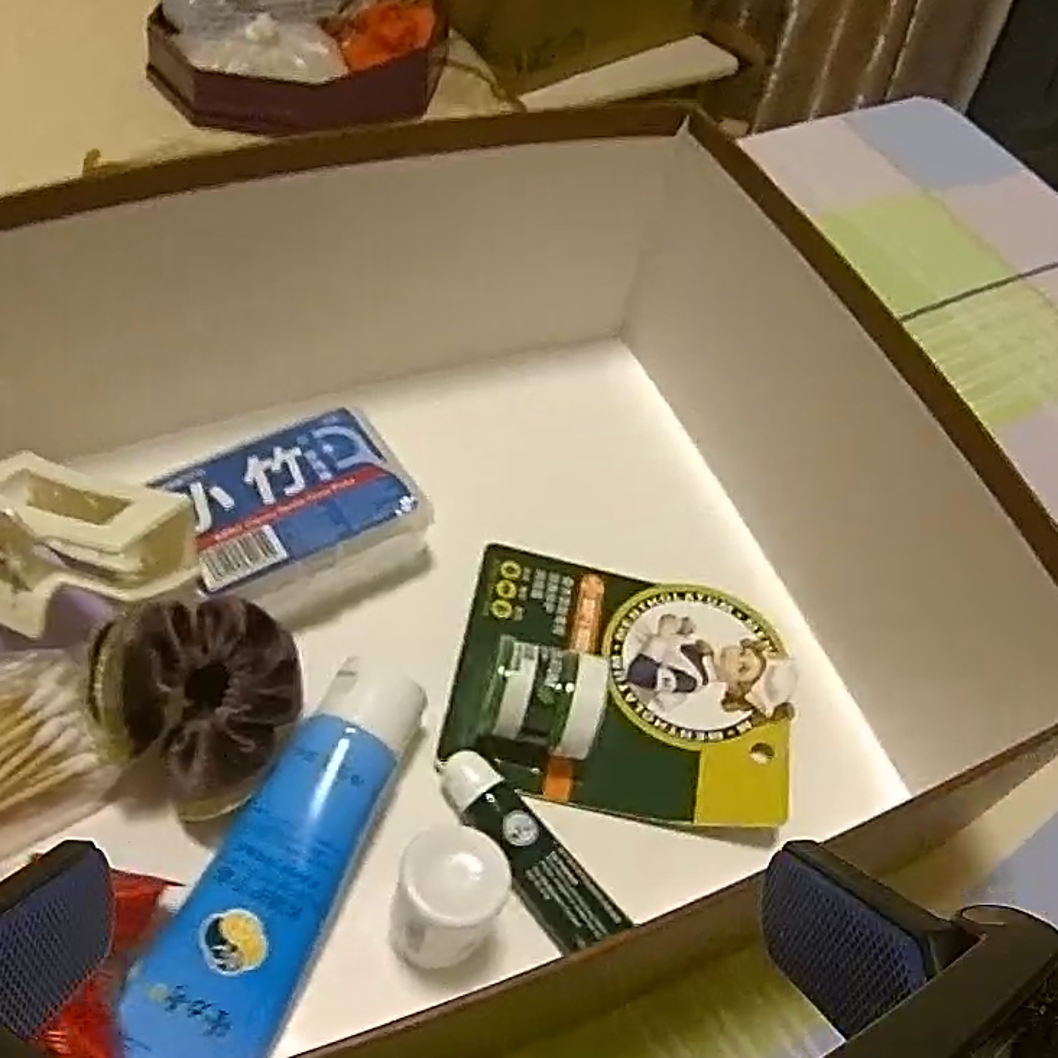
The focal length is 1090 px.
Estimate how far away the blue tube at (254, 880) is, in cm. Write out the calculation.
Physical size ≈ 3.6 cm
Opposite edges: (212, 860), (331, 917)
Size in pixels = sqrt((331 - 212)^2 + (917 - 860)^2) = 132 px
Distance from the camera = focal length * physical size / size in pixels = 1090 * 3.6 / 132 = 29.7 cm
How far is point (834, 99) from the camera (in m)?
1.426
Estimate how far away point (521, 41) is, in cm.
107.5
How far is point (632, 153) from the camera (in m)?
0.359
